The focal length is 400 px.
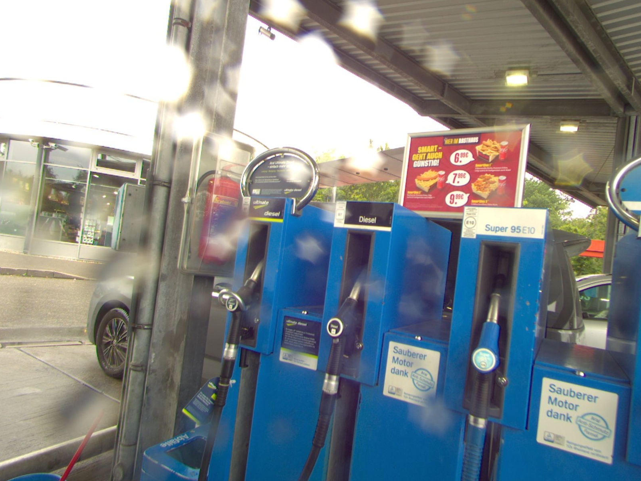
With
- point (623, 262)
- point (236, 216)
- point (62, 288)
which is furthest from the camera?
point (62, 288)

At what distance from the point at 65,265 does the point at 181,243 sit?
11.8 meters

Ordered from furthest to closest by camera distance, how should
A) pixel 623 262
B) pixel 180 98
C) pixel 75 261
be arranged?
pixel 75 261
pixel 180 98
pixel 623 262

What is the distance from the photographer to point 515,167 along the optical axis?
122 centimetres

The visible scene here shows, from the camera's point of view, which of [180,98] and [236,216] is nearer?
[236,216]

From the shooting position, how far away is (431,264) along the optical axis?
1.44m

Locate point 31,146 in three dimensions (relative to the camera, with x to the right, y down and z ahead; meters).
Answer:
(-10.39, -3.24, 14.77)

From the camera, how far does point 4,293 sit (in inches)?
291

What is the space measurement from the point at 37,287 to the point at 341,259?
9.14m

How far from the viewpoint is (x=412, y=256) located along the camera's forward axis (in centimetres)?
126

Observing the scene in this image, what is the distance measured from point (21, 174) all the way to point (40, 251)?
24.5 feet

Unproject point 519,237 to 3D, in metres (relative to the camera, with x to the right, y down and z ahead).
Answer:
(0.50, -0.01, 0.98)

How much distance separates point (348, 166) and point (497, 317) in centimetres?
1216

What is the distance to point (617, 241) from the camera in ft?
4.26

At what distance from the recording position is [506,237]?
101 cm

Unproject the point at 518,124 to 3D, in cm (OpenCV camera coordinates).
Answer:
(61, -34, 120)

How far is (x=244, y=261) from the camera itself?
1.96 m

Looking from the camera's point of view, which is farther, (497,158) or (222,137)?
(222,137)

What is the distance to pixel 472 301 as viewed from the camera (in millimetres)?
2259

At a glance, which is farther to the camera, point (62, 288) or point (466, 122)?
point (62, 288)

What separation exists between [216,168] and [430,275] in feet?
3.84

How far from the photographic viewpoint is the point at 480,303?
2.23 m

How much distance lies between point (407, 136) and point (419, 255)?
1.29 feet
